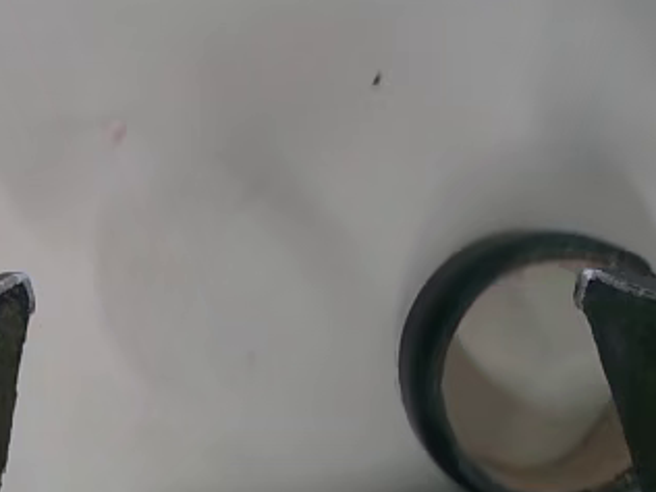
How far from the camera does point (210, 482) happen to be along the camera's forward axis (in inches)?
4.78

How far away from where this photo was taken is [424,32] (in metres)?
0.125

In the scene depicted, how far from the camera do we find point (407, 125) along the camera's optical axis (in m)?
0.125

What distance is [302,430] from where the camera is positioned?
124mm

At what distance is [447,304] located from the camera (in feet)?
0.403

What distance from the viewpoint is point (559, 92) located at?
13.0 cm

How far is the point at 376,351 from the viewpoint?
0.126 metres

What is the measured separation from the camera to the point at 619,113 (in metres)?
0.132

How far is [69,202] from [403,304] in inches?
2.07

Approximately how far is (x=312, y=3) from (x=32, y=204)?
0.166 feet

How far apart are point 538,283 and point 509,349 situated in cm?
1.1

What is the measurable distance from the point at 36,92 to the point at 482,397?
0.081 metres

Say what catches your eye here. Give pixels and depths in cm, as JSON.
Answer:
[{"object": "black tape roll", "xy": [534, 393], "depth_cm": 13.1}]

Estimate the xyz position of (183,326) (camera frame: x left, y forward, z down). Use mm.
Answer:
(22, 119, 12)

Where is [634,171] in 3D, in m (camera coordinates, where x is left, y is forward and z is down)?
(-0.047, 0.133, -0.012)
